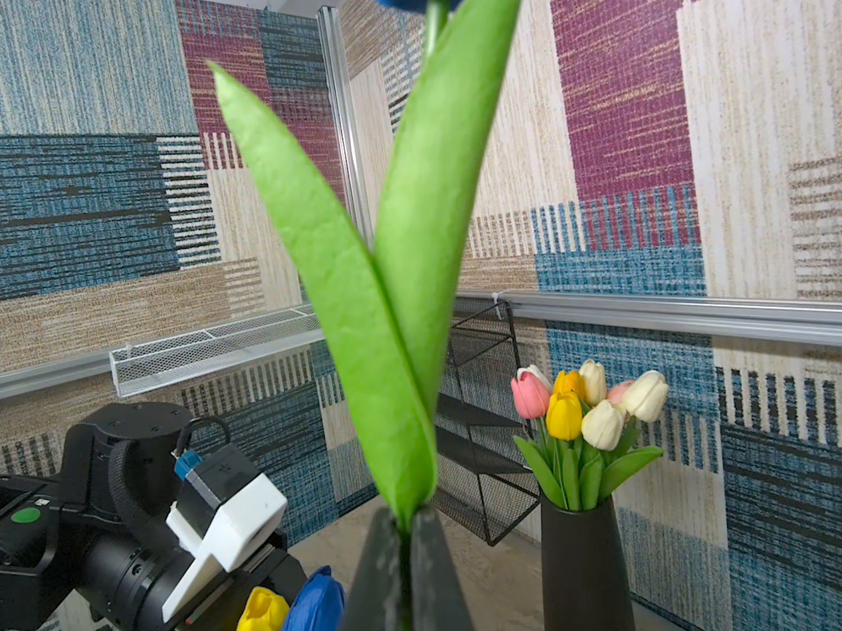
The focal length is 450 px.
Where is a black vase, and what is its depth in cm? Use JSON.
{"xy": [590, 630], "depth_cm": 45.2}
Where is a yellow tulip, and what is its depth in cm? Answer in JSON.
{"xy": [563, 420], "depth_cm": 43.1}
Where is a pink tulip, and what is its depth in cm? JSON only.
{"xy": [532, 394], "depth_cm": 46.5}
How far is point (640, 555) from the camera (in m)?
0.601
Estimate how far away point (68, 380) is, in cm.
66.2
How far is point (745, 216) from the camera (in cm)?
43.7
